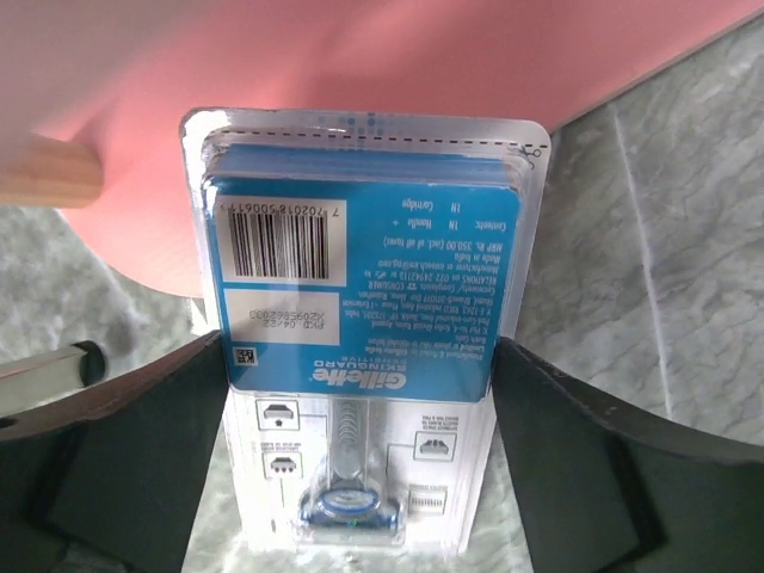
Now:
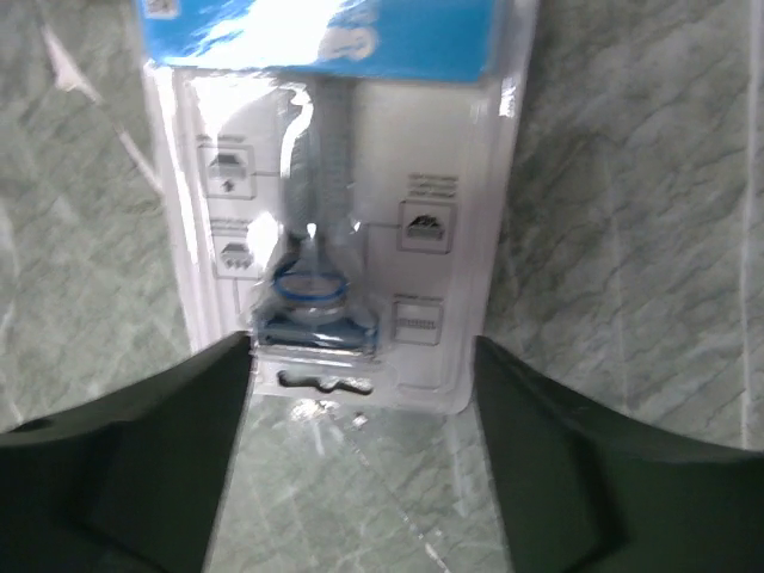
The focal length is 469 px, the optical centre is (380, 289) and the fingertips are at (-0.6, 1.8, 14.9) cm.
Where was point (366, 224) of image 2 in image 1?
[388, 445]
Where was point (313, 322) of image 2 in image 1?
[350, 520]
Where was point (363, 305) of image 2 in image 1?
[389, 504]
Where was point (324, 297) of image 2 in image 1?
[361, 508]
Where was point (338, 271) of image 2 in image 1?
[372, 489]
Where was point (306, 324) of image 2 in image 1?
[344, 522]
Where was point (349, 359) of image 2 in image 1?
[377, 540]
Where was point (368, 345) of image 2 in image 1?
[391, 527]
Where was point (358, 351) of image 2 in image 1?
[384, 534]
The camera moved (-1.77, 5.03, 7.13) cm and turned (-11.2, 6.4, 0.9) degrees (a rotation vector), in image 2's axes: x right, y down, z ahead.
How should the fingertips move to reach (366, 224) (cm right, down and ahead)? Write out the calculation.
Match in image 1: (388, 445)
Lens distortion: small
Corrected for the turn = (388, 445) rotated by (11.2, -6.4, -0.9) degrees = (338, 349)
Disparity in y = 349 - 224 = 125 px
Pixels from centre = 349 - 289 = 60 px
Depth = (focal length * move down - pixels from centre * move ahead) / disparity = (469 * 5.03 - 60 * 7.13) / 125 = (2359.07 - 427.8) / 125 = 1931.27 / 125 = 15.5 cm
Right of the camera = (x - centre x) * depth / focal length = (366 - 380) * 15.5 / 469 = -0.5 cm
Down from the camera = (y - centre y) * depth / focal length = (224 - 289) * 15.5 / 469 = -2.1 cm
Offset = (right, down, depth) - fingertips = (-0.5, -2.1, 15.5) - (-0.6, 1.8, 14.9) = (0.1, -3.9, 0.6) cm
Would closing now pinch that exact spot? no
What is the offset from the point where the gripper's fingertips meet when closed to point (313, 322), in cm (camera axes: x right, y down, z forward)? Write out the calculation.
Match in image 1: (350, 520)
Lens distortion: small
Corrected for the turn = (350, 520) rotated by (11.2, -6.4, -0.9) degrees = (303, 418)
Disparity in y = 418 - 322 = 96 px
Pixels from centre = 418 - 289 = 129 px
Depth = (focal length * move down - pixels from centre * move ahead) / disparity = (469 * 5.03 - 129 * 7.13) / 96 = (2359.07 - 919.77) / 96 = 1439.3 / 96 = 15.0 cm
Right of the camera = (x - centre x) * depth / focal length = (313 - 380) * 15.0 / 469 = -2.1 cm
Down from the camera = (y - centre y) * depth / focal length = (322 - 289) * 15.0 / 469 = 1.1 cm
Offset = (right, down, depth) - fingertips = (-2.1, 1.1, 15.0) - (-0.6, 1.8, 14.9) = (-1.5, -0.7, 0.1) cm
Would closing now pinch that exact spot? maybe
